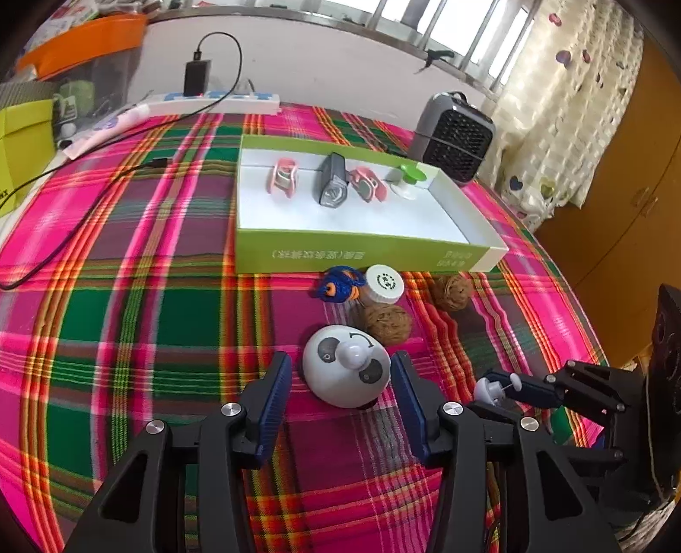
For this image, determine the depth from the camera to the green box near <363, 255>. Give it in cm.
~17.1 cm.
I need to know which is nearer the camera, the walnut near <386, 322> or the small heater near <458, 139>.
The walnut.
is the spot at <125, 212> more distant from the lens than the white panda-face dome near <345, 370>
Yes.
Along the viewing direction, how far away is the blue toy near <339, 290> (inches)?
~6.0 in.
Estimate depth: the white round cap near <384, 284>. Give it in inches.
~6.4 in.
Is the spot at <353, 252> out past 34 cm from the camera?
No.
